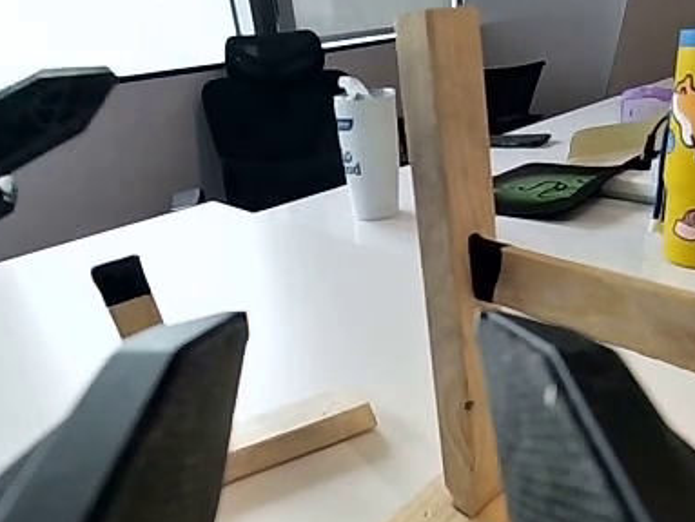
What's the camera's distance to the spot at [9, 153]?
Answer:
25.0 cm.
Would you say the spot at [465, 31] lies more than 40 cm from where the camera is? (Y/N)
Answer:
N.
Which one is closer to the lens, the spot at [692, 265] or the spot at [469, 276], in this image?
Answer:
The spot at [469, 276].
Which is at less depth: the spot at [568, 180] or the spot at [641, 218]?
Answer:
The spot at [641, 218].
